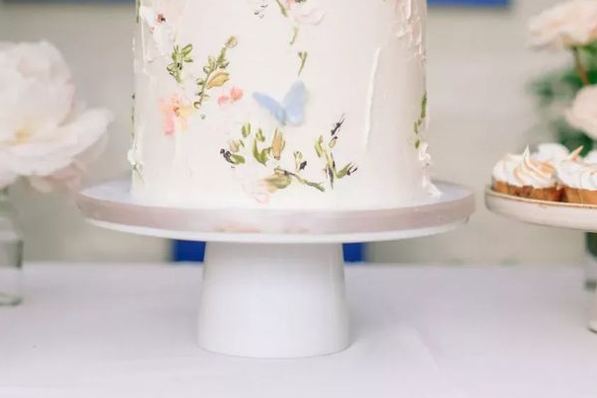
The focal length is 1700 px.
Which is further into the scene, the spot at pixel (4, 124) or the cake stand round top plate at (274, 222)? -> the spot at pixel (4, 124)
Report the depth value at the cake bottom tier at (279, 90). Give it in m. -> 1.20 meters
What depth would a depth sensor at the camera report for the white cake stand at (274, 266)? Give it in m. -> 1.22 meters
